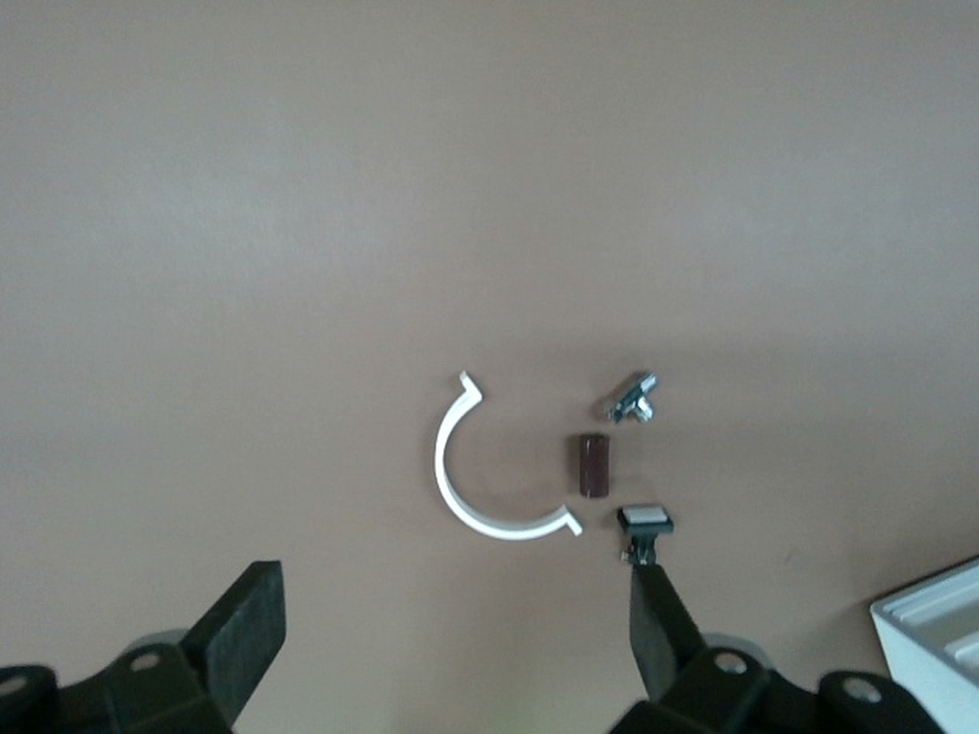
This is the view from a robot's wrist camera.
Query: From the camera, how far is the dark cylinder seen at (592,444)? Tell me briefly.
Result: Roughly 58.3 cm from the viewpoint.
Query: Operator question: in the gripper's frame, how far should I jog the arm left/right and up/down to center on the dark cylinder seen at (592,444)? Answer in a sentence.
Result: It's 10.6 cm right and 4.4 cm down.
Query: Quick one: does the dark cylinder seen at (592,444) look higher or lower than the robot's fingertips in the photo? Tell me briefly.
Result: The dark cylinder seen at (592,444) is higher in the photo.
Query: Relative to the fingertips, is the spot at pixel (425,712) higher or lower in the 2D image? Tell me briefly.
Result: The spot at pixel (425,712) is lower in the 2D image.
